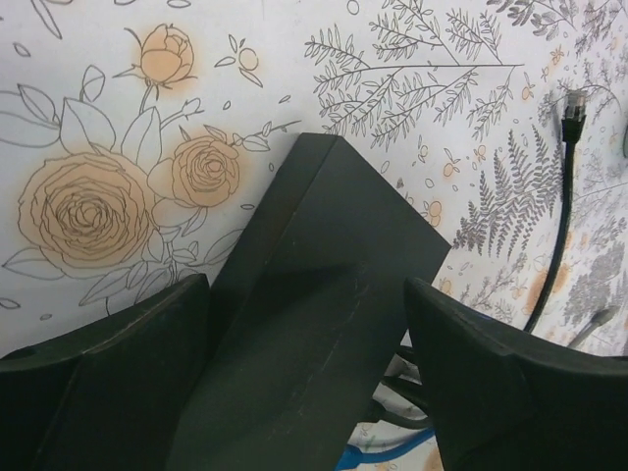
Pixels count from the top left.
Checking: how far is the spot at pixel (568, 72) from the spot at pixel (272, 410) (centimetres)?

roughly 30.8 centimetres

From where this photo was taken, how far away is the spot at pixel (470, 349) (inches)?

3.5 inches from the camera.

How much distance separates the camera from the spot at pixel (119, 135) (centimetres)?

The spot at pixel (119, 135) sits about 12.3 centimetres away.

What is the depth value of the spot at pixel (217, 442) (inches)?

The depth is 5.7 inches.

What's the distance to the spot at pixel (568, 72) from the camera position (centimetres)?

Estimated at 27.9 centimetres.

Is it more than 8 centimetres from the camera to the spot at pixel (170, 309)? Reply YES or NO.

YES

